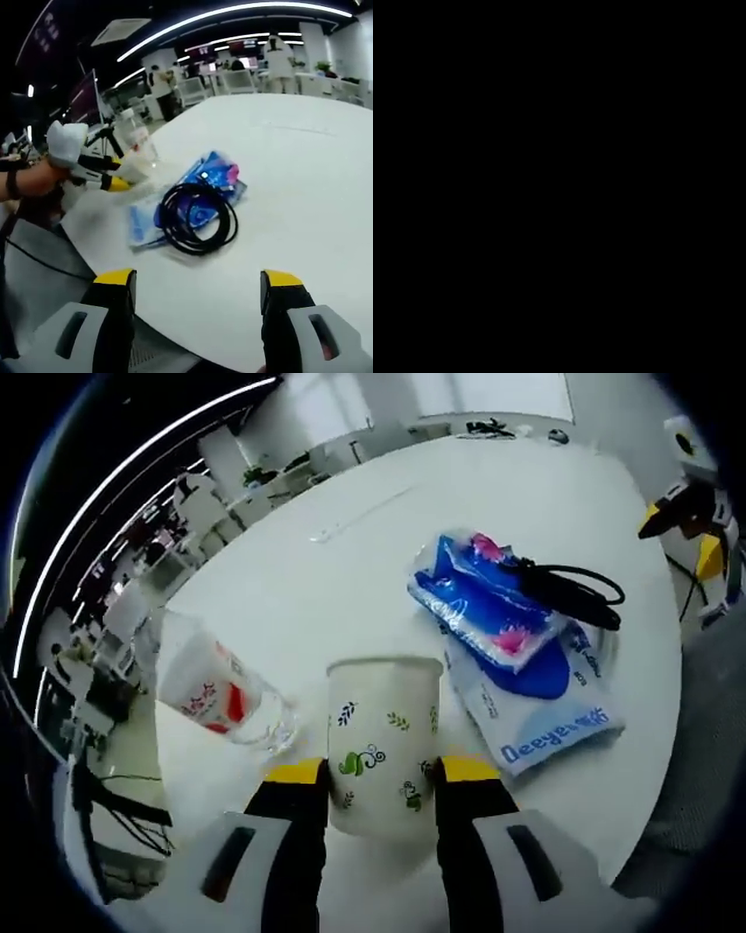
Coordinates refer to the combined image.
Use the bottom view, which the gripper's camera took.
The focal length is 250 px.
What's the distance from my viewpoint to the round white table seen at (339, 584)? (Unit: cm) About 31.6 centimeters.
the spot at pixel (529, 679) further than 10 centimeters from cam Yes.
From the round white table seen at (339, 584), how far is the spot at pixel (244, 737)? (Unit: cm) About 22.8 centimeters.
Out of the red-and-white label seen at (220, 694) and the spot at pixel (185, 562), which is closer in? The red-and-white label seen at (220, 694).
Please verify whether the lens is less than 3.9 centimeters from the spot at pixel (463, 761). No.
